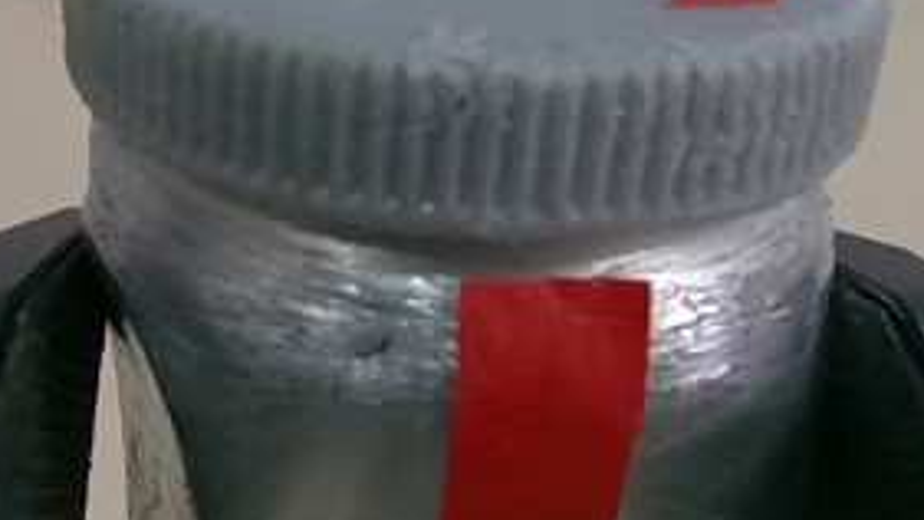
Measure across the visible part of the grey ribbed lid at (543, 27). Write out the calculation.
Physical size: about 4.4 cm
Opposite edges: (67, 27), (882, 27)
Size in pixels = 882 - 67 = 815 px
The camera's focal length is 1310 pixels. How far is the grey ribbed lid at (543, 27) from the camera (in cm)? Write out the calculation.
Distance = focal length * physical size / size in pixels = 1310 * 4.4 / 815 = 7.1 cm
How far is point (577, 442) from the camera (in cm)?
6.6
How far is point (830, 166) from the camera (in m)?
0.069
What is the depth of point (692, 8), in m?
0.068
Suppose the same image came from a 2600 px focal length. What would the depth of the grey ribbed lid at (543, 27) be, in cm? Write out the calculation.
Distance = focal length * physical size / size in pixels = 2600 * 4.4 / 815 = 14.0 cm
